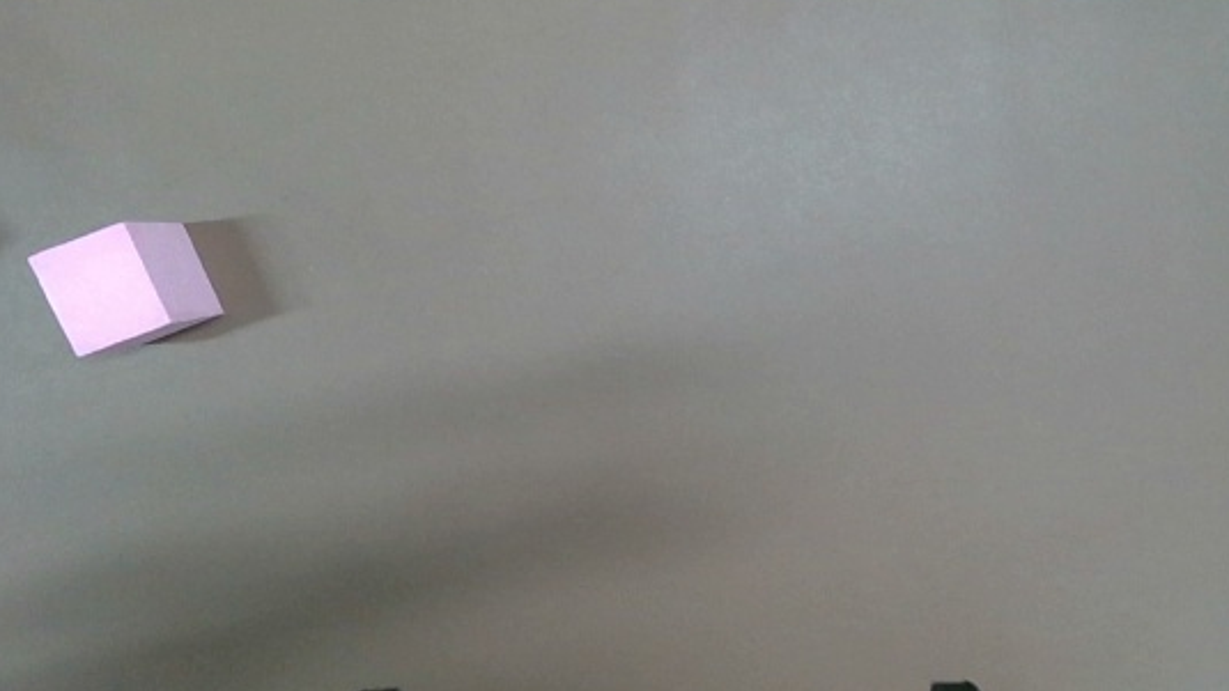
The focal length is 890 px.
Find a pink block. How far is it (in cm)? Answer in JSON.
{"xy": [125, 288], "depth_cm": 50.4}
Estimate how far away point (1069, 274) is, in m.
0.585
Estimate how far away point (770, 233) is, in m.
0.575
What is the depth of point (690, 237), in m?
0.573
